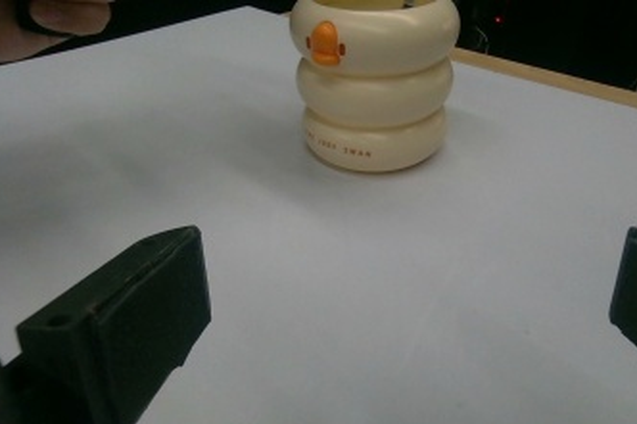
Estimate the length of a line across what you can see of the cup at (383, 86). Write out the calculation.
Real span ~ 9.5 cm
Edges: (298, 86), (451, 86)
Apparent span = 451 - 298 = 153 px
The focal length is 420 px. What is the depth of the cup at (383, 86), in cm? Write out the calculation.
Depth = focal length * real span / apparent span = 420 * 9.5 / 153 = 26.1 cm
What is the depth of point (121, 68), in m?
0.415
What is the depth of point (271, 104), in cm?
35.8
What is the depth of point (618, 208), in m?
0.250
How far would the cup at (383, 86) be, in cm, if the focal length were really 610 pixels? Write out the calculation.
Depth = focal length * real span / apparent span = 610 * 9.5 / 153 = 37.9 cm
